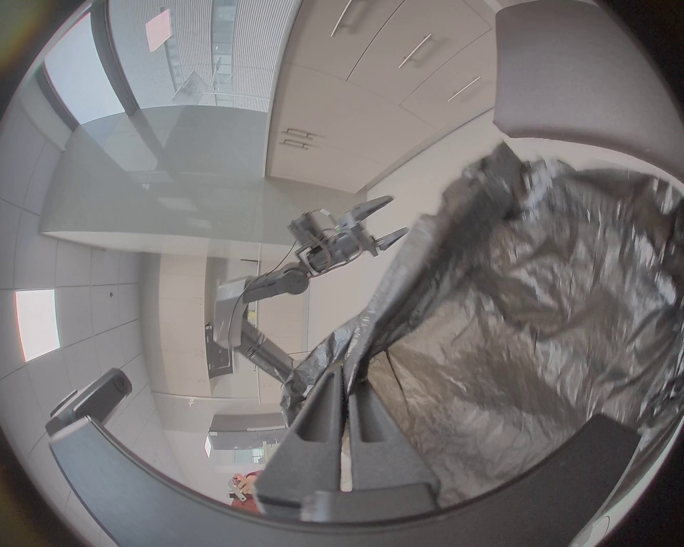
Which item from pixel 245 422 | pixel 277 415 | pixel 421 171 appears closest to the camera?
pixel 421 171

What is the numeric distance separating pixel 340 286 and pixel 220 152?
144.8 centimetres

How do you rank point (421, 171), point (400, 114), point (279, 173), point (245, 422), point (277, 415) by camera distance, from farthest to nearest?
point (277, 415) → point (245, 422) → point (279, 173) → point (421, 171) → point (400, 114)

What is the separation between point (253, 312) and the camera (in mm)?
2558

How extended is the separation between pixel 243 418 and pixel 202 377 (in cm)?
105.9

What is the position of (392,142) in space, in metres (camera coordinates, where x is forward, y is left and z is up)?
(0.759, -0.243, 0.636)

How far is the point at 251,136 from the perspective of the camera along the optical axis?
101.7 cm

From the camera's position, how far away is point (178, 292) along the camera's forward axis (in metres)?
2.084

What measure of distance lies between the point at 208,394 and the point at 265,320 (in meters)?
1.610

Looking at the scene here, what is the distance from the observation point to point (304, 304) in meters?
2.712

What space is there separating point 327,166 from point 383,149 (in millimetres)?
344

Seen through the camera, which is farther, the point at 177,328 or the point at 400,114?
the point at 177,328

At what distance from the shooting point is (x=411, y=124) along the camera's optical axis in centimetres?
62.2

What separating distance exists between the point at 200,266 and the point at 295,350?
6.169 ft

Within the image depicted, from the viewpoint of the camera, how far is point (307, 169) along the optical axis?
1.030 metres

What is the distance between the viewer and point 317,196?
1221mm

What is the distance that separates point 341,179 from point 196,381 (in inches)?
131.16

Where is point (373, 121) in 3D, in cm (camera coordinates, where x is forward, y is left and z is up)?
(63.4, -13.1, 64.3)

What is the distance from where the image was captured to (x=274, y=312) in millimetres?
2522

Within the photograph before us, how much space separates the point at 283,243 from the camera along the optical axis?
1.126m

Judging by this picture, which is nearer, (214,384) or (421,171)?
(421,171)

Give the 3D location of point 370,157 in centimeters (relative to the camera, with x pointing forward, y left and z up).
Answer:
(89.8, -15.4, 63.4)
